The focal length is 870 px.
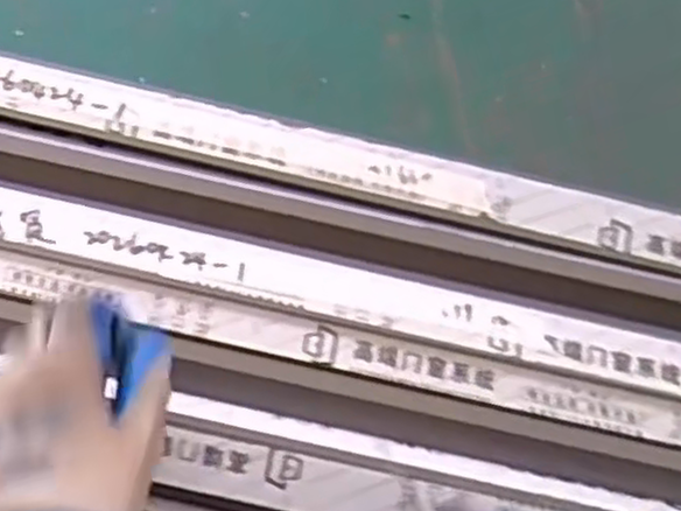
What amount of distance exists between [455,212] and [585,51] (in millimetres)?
168

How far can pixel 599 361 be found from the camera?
0.51 meters

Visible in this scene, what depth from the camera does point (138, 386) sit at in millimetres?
367

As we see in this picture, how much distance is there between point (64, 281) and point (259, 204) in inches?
4.76

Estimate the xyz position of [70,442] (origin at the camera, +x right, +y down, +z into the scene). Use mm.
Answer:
(-106, 73, 330)

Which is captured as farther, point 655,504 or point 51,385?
point 655,504

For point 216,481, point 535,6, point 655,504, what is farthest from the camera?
point 535,6

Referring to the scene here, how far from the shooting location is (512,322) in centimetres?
51.0

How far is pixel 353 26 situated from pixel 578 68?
152 millimetres

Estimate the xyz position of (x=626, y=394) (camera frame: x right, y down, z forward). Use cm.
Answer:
(15.4, 7.6, 51.6)

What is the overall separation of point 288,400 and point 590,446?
170 mm

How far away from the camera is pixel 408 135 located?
1.797 feet

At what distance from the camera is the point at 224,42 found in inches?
21.40

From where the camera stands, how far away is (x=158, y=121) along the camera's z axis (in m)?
0.49

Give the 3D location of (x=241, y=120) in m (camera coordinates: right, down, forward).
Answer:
(-0.059, -0.079, 0.500)

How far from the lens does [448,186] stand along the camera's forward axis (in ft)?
1.71

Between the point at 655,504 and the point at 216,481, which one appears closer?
the point at 216,481

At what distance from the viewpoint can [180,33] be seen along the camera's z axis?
0.54 meters

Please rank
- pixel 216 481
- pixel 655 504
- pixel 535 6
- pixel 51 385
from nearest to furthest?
pixel 51 385 → pixel 216 481 → pixel 655 504 → pixel 535 6

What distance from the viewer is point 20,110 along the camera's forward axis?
48.4cm

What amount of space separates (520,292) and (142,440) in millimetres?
256

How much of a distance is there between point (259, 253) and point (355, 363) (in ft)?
0.27

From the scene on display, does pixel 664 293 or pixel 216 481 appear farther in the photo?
pixel 664 293
